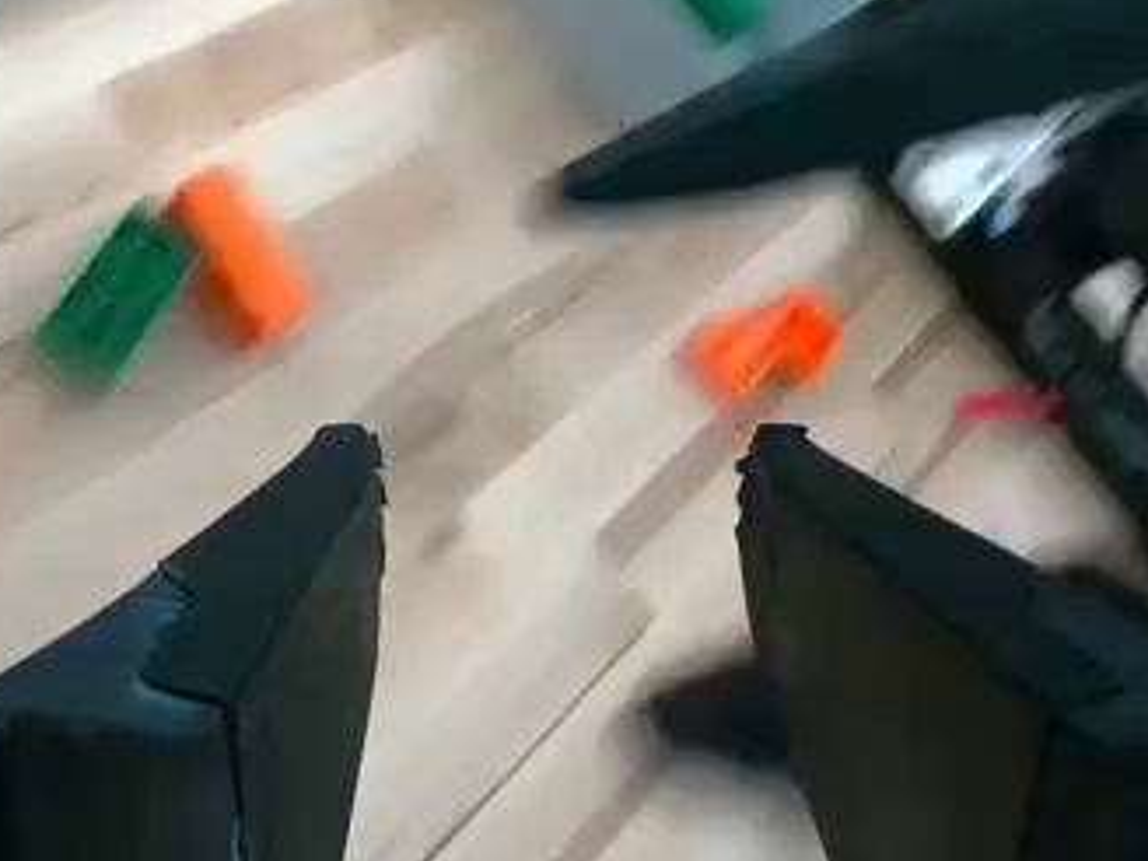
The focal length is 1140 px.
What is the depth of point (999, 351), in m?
0.624
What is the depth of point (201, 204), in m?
0.414
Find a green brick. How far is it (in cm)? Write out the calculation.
Pixel: (127, 285)
Edge pixels: (64, 370), (171, 227)
Apparent span = √((171 − 64)² + (370 − 227)²) = 179 px
Actual span ≈ 6.4 cm
Depth = focal length × actual span ÷ apparent span = 1140 × 6.4 ÷ 179 = 40.8 cm
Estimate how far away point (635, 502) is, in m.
0.485
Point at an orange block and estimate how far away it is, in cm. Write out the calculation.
Pixel: (253, 271)
Edge pixels: (200, 177), (278, 333)
Apparent span = √((278 − 200)² + (333 − 177)²) = 174 px
Actual span ≈ 6.5 cm
Depth = focal length × actual span ÷ apparent span = 1140 × 6.5 ÷ 174 = 42.6 cm
